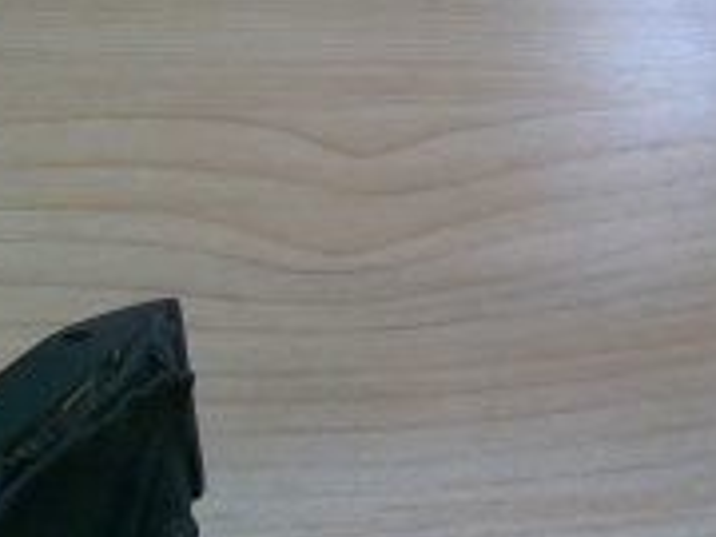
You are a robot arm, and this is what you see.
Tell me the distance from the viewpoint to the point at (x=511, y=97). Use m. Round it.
0.18 m

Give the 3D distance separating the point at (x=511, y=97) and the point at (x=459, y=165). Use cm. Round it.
2 cm

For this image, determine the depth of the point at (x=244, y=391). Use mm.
137 mm

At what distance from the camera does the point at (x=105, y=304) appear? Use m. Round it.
0.15 m

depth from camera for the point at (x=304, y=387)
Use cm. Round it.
14 cm

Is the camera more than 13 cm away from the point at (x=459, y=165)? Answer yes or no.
Yes

